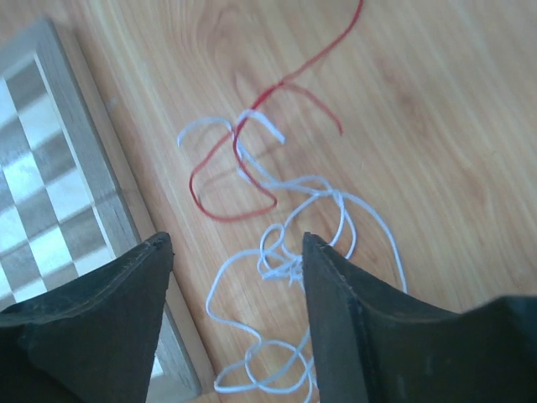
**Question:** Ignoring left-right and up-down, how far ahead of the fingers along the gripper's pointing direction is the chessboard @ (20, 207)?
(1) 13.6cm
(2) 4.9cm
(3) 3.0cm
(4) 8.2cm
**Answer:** 4

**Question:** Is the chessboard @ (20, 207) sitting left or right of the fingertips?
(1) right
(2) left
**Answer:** 2

